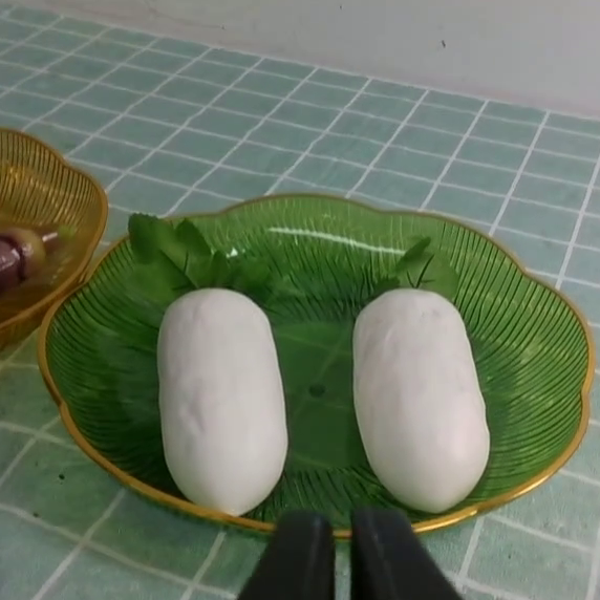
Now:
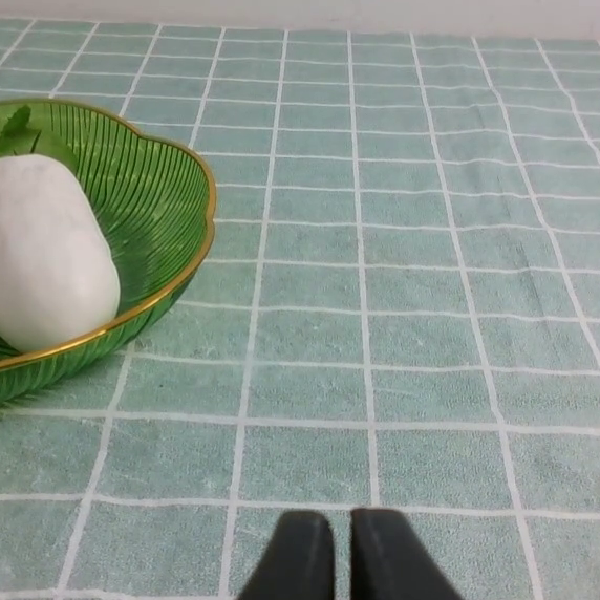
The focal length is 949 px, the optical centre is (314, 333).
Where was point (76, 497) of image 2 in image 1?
out of view
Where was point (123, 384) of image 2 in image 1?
[474, 546]
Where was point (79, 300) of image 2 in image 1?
[453, 466]
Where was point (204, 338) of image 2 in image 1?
[555, 510]
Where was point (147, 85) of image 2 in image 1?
[527, 186]
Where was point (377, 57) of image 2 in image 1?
out of view
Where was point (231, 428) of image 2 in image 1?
out of view
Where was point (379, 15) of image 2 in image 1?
out of view
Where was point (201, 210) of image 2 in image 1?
[579, 380]
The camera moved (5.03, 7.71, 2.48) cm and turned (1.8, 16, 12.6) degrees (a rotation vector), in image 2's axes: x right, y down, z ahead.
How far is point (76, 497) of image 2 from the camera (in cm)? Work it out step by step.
Match in image 1: out of view, so can't triangulate
Depth by eye ≈ 32.6 cm
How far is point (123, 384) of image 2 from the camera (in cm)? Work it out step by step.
Match in image 1: (474, 546)
Lens distortion: small
Corrected for the turn = (474, 546) rotated by (-1.8, -16, -12.6) degrees = (255, 563)
Shift in y = 563 − 384 = 179 px
Pixels from centre = 563 − 333 = 230 px
Depth = (focal length × move down − pixels from centre × move ahead) / shift = (949 × 7.71 − 230 × 2.48) / 179 = (7316.79 − 570.4) / 179 = 6746.39 / 179 = 37.7 cm
